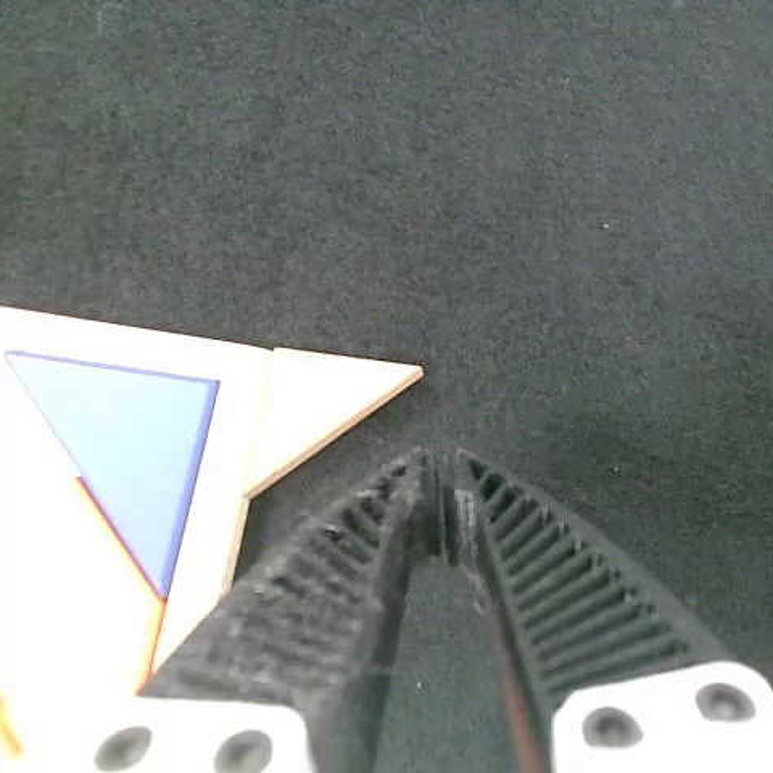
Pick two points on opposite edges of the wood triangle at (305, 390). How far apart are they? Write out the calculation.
Physical size ≈ 2.6 cm
Opposite edges: (275, 348), (339, 437)
Size in the image = √((339 - 275)² + (437 - 348)²) = 110 px
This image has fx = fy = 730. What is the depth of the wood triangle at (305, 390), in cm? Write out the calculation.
Depth = focal length · physical size / size in the image = 730 · 2.6 / 110 = 17.3 cm
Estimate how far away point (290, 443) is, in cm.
16.7
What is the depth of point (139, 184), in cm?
18.8
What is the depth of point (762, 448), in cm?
18.7
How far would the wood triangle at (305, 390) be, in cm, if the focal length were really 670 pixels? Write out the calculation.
Depth = focal length · physical size / size in the image = 670 · 2.6 / 110 = 15.8 cm
